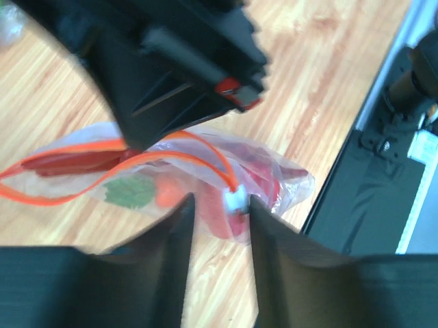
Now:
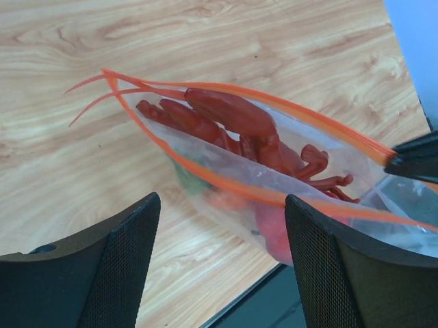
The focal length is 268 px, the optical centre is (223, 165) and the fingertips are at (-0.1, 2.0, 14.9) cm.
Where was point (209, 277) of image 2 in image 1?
[244, 264]
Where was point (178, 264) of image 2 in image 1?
[211, 266]
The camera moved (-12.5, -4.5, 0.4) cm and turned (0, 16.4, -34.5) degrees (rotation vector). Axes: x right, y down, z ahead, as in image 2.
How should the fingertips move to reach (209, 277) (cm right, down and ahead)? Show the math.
Match in image 1: (244, 264)
Lens distortion: small
Without the rotation = (244, 264) rotated by (0, -16.4, 34.5) degrees = (107, 240)
Disparity in x = 107 − 209 = -102 px
Pixels from centre = 107 − 223 = -116 px
Depth = (focal length × move right − pixels from centre × move ahead) ÷ disparity = (268 × (-12.5) − (-116) × 0.4) ÷ (-102) = (-3350 − (-46.4)) ÷ (-102) = -3303.6 ÷ (-102) = 32.4 cm
Right of the camera = (x − centre x) × depth ÷ focal length = (209 − 223) × 32.4 ÷ 268 = -1.7 cm
Down from the camera = (y − centre y) × depth ÷ focal length = (277 − 165) × 32.4 ÷ 268 = 13.5 cm
From the fingertips = (right, down, depth) − fingertips = (-1.7, 13.5, 32.4) − (-0.1, 2.0, 14.9) = (-1.6, 11.5, 17.5) cm
Would closing now pinch that exact spot? no
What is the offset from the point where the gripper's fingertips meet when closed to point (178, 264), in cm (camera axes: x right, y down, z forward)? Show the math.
Match in image 1: (211, 266)
Lens distortion: small
Without the rotation = (211, 266) rotated by (0, -16.4, 34.5) degrees = (74, 224)
Disparity in x = 74 − 178 = -104 px
Pixels from centre = 74 − 223 = -149 px
Depth = (focal length × move right − pixels from centre × move ahead) ÷ disparity = (268 × (-12.5) − (-149) × 0.4) ÷ (-104) = (-3350 − (-59.6)) ÷ (-104) = -3290.4 ÷ (-104) = 31.6 cm
Right of the camera = (x − centre x) × depth ÷ focal length = (178 − 223) × 31.6 ÷ 268 = -5.3 cm
Down from the camera = (y − centre y) × depth ÷ focal length = (264 − 165) × 31.6 ÷ 268 = 11.7 cm
From the fingertips = (right, down, depth) − fingertips = (-5.3, 11.7, 31.6) − (-0.1, 2.0, 14.9) = (-5.2, 9.7, 16.7) cm
Would closing now pinch that exact spot? no
